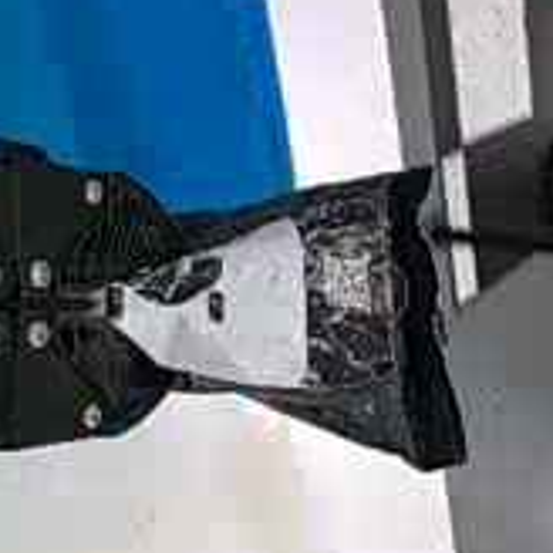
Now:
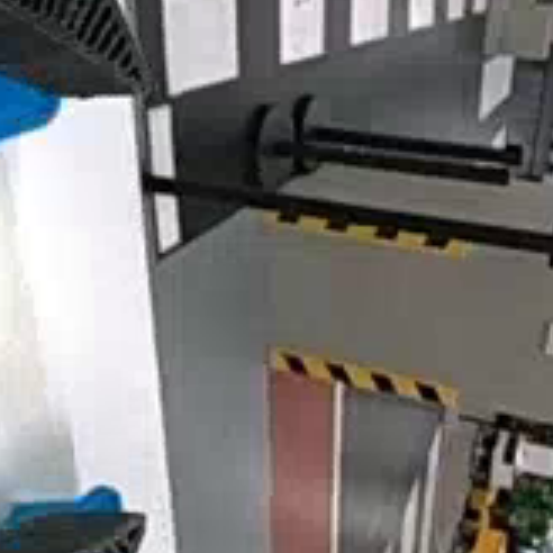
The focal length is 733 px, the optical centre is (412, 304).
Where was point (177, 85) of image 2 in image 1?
[469, 129]
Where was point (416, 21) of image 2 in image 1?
out of view
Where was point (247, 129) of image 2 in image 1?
[543, 168]
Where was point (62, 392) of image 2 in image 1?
[334, 536]
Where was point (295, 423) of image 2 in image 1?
out of view
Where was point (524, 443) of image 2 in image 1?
out of view
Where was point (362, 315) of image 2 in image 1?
out of view
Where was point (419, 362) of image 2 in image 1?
out of view
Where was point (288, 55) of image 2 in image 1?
out of view
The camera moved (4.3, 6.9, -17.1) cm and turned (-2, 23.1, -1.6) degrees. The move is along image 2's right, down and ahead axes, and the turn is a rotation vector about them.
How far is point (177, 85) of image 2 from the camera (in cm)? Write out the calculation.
Same point in image 1: (469, 129)
Lens distortion: small
Corrected for the turn = (469, 129) rotated by (2, -23.1, 1.6) degrees = (169, 89)
Parallax in x = 169 - 177 = -8 px, too small to triangulate
Depth ~ 204.6 cm
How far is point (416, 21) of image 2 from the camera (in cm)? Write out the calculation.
Same point in image 1: out of view, so can't triangulate
Depth ~ 417.9 cm
